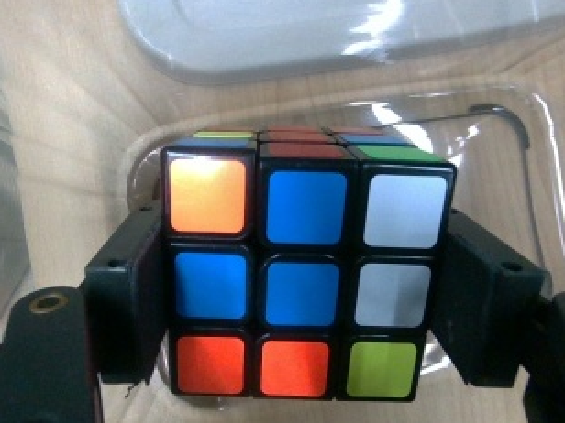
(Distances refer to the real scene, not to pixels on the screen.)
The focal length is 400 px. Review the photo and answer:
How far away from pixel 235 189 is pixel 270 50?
11.3cm

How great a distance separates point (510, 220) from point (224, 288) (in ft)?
0.519

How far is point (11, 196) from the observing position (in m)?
0.171

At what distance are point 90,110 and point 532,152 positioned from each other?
0.202m

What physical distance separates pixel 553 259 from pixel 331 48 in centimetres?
14.3

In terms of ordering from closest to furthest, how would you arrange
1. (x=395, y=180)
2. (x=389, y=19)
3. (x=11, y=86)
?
1. (x=395, y=180)
2. (x=11, y=86)
3. (x=389, y=19)

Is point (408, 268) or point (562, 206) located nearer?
point (408, 268)

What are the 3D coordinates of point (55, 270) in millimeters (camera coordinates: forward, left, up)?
(165, 98, -25)

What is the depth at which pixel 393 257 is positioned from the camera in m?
0.090

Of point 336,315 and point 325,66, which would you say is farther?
point 325,66

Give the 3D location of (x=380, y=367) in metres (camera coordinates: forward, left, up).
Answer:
(0.096, -0.023, -0.037)

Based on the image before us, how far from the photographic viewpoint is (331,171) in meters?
0.085

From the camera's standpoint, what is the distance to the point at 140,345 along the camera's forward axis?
0.241 feet

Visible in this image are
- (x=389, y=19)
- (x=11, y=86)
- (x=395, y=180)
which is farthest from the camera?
(x=389, y=19)

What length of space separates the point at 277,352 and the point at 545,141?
6.81 inches

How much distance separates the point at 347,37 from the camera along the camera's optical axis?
0.595 feet

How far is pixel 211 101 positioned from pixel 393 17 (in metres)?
0.091

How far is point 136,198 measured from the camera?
6.64 inches

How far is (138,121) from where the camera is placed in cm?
16.9

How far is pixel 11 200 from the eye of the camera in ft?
0.563

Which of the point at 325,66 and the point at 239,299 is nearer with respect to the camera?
the point at 239,299

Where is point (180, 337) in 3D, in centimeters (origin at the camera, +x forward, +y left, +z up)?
(9.3, 2.4, -3.0)

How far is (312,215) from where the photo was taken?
0.284ft
